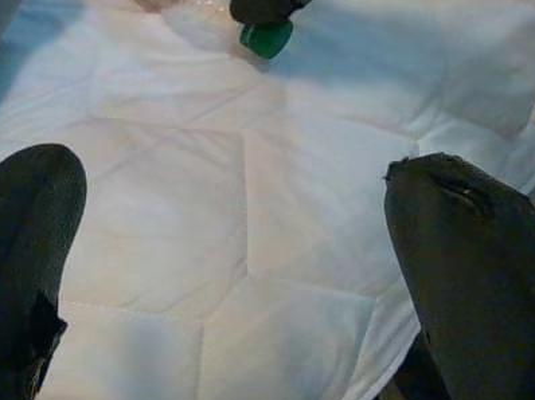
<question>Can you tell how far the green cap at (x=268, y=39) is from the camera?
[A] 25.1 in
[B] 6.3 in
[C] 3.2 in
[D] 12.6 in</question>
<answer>D</answer>
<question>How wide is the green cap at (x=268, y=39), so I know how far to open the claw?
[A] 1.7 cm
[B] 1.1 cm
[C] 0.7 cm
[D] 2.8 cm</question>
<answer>D</answer>
